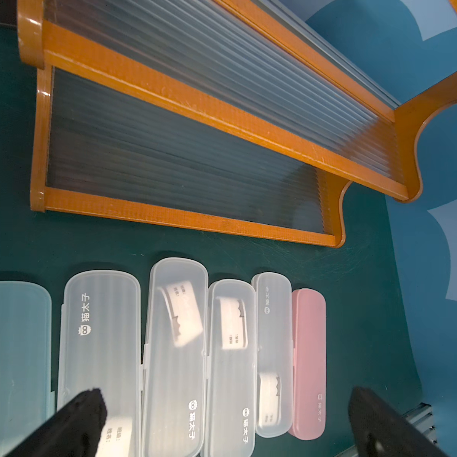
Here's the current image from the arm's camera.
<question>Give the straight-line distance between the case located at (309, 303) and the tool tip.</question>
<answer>370 mm.</answer>
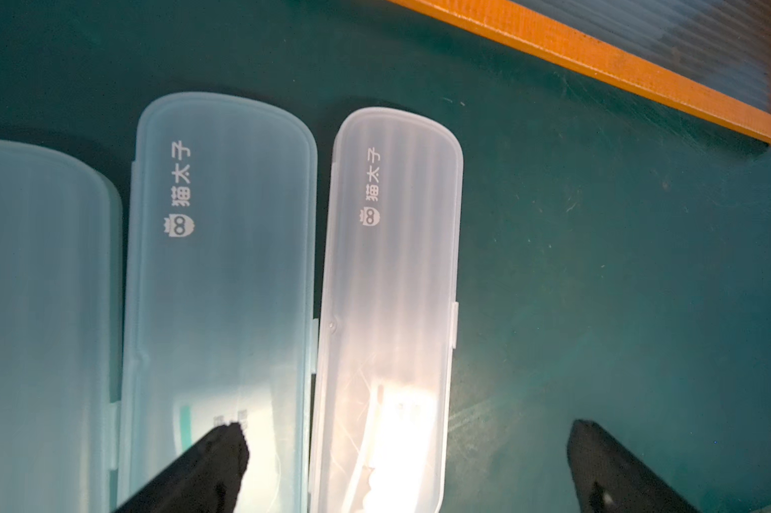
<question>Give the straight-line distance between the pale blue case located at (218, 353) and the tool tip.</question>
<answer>98 mm.</answer>
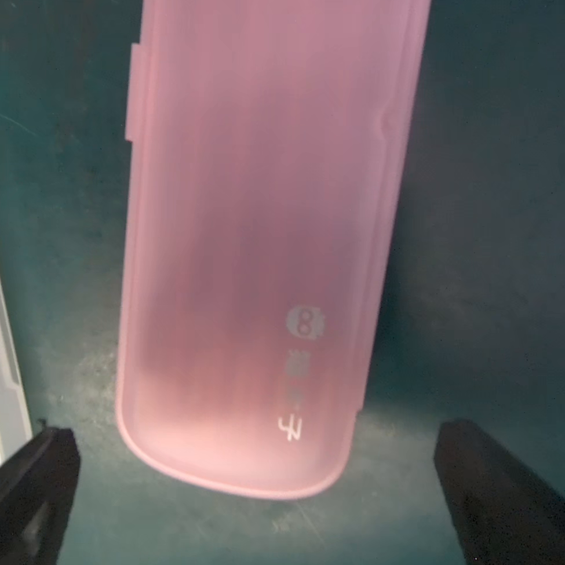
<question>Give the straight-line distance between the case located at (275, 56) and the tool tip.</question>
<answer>105 mm.</answer>
